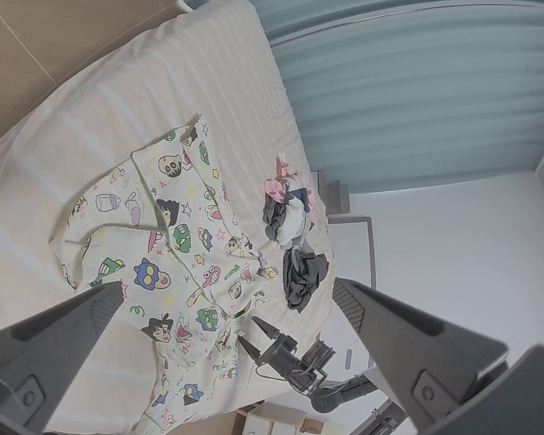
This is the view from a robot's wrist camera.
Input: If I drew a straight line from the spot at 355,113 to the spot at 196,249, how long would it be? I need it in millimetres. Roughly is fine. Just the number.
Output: 1605
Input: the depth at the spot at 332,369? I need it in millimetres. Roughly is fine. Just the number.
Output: 1566
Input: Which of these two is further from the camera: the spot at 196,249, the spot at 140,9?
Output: spot at 140,9
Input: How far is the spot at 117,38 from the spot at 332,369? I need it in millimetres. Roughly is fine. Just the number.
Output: 2347
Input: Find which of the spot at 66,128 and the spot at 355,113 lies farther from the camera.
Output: spot at 355,113
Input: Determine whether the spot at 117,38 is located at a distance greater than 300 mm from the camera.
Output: yes
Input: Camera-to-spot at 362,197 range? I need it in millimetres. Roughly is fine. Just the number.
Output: 2350
